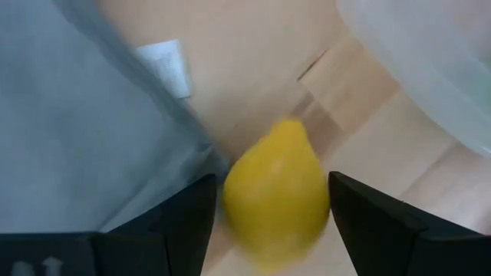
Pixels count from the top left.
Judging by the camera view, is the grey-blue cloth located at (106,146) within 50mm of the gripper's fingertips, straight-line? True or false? False
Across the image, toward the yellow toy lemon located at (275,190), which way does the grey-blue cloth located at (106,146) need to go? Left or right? Right
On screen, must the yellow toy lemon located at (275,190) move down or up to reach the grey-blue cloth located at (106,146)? Up
